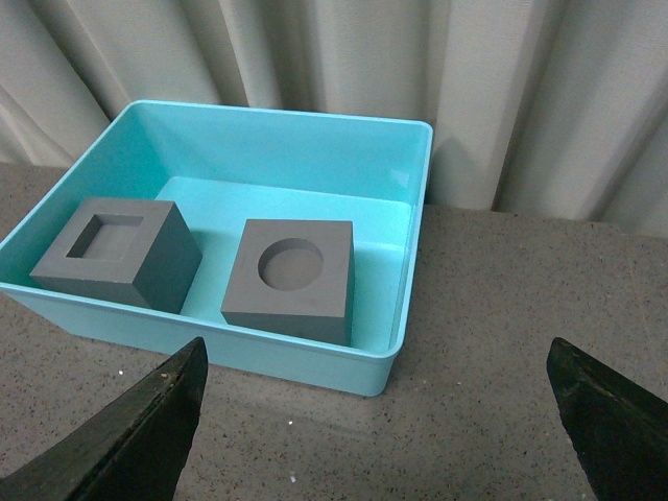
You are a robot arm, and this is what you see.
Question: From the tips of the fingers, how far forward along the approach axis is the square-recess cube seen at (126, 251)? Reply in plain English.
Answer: In the gripper's forward direction, the gap from the tips to the square-recess cube seen at (126, 251) measures 0.215 metres.

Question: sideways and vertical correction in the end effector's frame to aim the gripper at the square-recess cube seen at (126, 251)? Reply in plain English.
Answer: Aligning the claw with the square-recess cube seen at (126, 251) in the gripper's own frame takes 0.177 metres to the left and 0.095 metres down.

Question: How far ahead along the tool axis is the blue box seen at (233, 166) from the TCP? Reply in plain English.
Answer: In the gripper's forward direction, the gap from the tips to the blue box seen at (233, 166) measures 0.387 metres.

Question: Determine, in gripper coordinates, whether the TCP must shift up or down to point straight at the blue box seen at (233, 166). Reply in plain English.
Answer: In the tool frame, pointing straight at the blue box seen at (233, 166) requires the gripper to move down.

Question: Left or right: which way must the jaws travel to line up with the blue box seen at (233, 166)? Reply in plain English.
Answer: From the hand's current position, the blue box seen at (233, 166) is to the left.

